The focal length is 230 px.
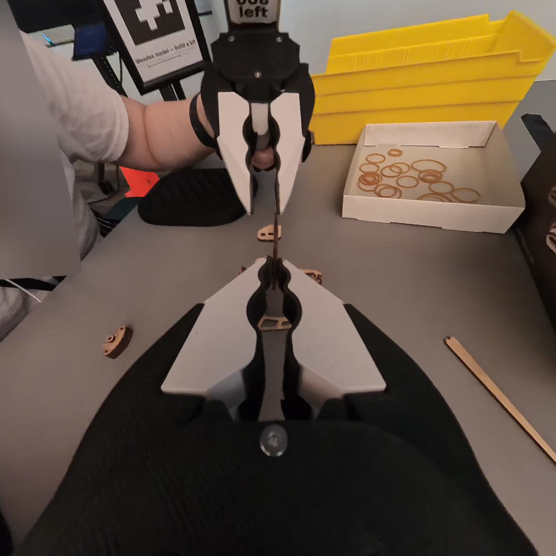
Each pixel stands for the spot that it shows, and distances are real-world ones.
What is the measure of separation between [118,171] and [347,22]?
233.7 cm

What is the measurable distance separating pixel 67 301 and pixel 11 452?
0.507ft

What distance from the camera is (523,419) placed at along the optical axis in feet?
0.500

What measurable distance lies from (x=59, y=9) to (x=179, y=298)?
6.424 ft

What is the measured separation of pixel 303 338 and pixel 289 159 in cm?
15.3

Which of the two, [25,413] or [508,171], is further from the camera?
[508,171]

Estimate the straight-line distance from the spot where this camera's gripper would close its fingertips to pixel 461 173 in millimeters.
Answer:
317

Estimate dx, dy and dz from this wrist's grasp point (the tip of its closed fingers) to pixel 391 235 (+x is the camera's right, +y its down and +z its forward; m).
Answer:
(0.132, -0.035, 0.115)

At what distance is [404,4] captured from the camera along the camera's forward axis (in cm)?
176.4

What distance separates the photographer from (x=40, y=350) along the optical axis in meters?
0.250

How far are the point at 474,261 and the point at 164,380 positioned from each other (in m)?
0.284

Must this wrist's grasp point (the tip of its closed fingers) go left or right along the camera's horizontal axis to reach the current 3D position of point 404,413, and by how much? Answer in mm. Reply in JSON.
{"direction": "right", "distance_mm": 33}

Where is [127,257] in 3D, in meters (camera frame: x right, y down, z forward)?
(-0.207, -0.029, 0.321)

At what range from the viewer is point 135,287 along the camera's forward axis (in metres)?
0.284

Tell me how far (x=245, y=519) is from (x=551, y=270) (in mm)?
278

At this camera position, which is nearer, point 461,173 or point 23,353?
point 23,353

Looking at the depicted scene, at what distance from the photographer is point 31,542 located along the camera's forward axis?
0.041 metres

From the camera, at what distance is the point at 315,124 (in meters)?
0.388

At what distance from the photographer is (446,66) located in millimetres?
287

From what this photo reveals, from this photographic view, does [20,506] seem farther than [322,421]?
Yes

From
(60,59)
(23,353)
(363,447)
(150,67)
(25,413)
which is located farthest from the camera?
(150,67)

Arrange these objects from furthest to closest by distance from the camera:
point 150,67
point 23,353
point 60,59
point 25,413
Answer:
point 150,67 → point 60,59 → point 23,353 → point 25,413

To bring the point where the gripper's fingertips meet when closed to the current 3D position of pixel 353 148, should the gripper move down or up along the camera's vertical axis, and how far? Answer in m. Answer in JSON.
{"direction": "up", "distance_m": 0.206}

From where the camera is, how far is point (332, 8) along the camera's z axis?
188.3 cm

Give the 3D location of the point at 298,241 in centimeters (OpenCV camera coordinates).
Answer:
(2.5, -4.4, 28.7)

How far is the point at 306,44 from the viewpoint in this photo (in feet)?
6.835

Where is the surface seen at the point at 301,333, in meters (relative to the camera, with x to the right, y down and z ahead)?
(0.008, 0.019, 0.082)
